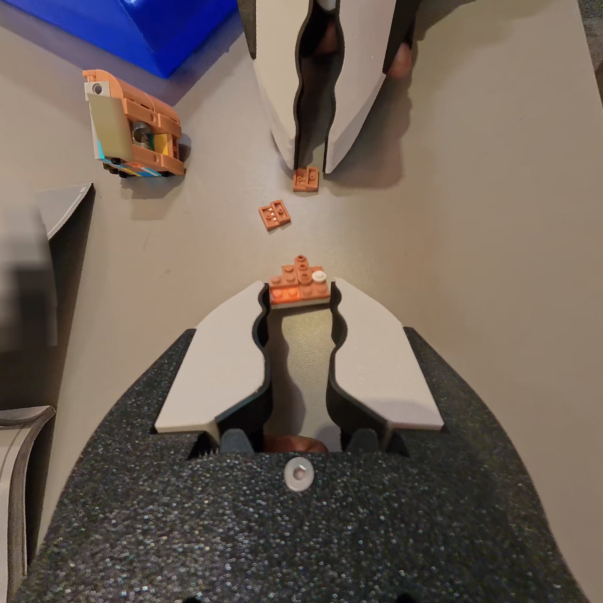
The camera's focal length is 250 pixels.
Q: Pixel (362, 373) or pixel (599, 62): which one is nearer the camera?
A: pixel (362, 373)
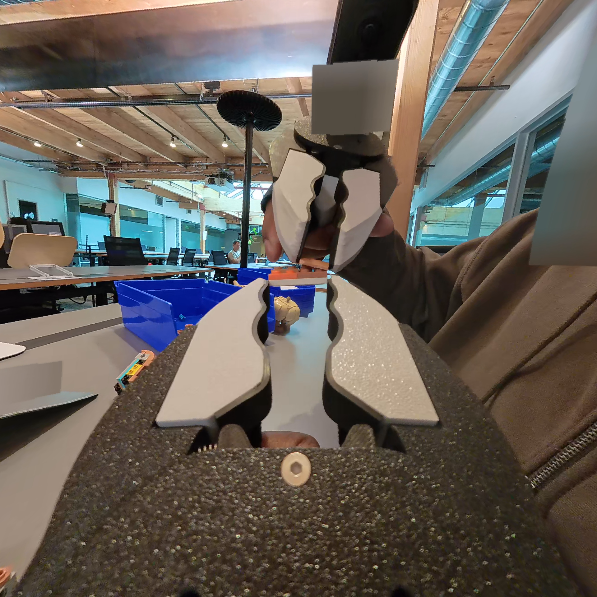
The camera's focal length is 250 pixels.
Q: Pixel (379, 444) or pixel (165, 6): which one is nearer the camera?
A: pixel (379, 444)
